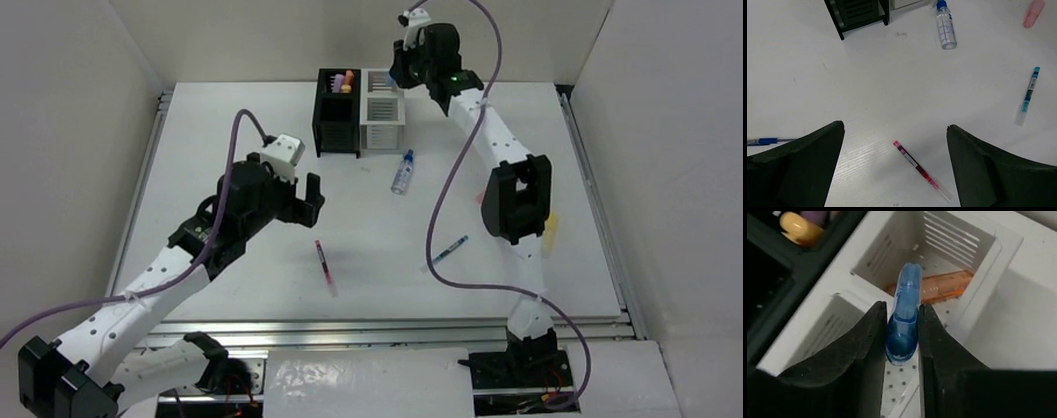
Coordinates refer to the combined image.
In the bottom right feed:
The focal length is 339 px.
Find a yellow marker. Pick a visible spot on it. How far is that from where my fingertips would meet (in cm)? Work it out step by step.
Where the fingertips would meet: at (902, 309), depth: about 14.9 cm
Yellow marker: at (800, 227), depth: about 24.0 cm
Ahead = object depth - fingertip depth = 24.0 - 14.9 = 9.1 cm
Right of the fingertips: about -7.6 cm
Down from the fingertips: about -4.6 cm
Total distance = sqrt(ahead^2 + right^2 + down^2) = sqrt(9.1^2 + (-7.6)^2 + (-4.6)^2) = 12.7 cm
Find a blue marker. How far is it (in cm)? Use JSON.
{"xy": [905, 312], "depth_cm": 13.7}
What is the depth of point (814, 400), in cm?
4.5
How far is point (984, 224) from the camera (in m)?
0.241
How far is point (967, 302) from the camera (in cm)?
22.5
